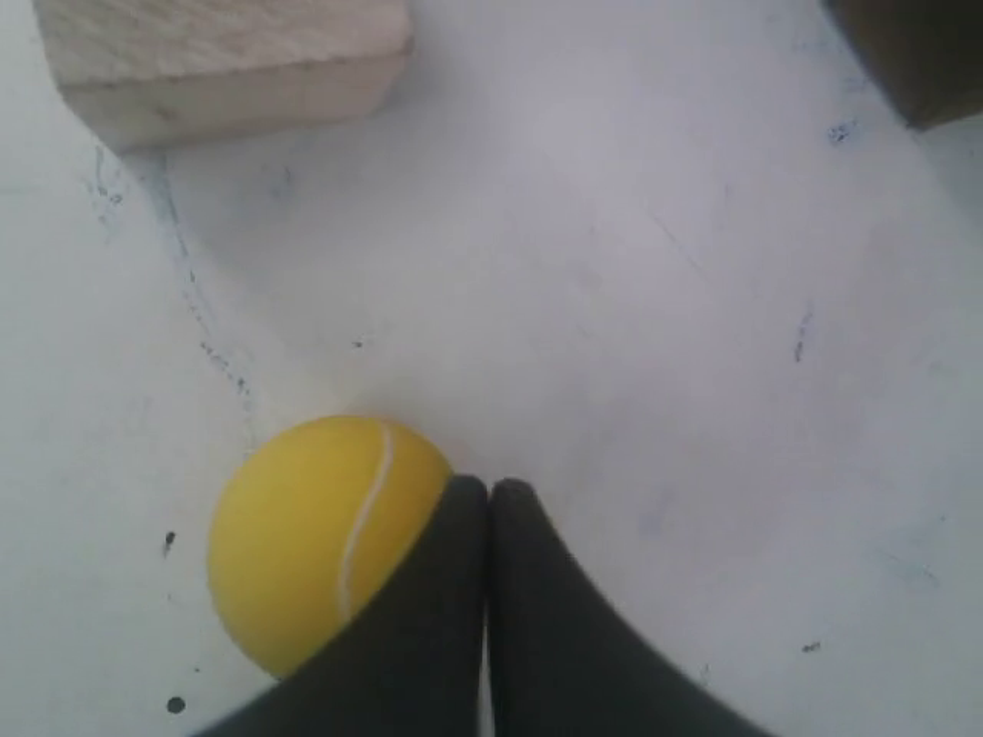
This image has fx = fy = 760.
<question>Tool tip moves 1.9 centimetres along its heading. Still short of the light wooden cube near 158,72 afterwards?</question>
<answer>Yes.</answer>
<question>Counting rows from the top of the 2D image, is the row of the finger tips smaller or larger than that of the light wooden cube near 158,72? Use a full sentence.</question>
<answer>The row number is larger for the finger tips.</answer>
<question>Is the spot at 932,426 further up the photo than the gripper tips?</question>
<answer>Yes.</answer>
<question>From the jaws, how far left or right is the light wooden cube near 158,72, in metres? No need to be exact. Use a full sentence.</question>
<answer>I need to move sideways to line up with the light wooden cube near 158,72, and the move is 0.05 metres to the left.</answer>
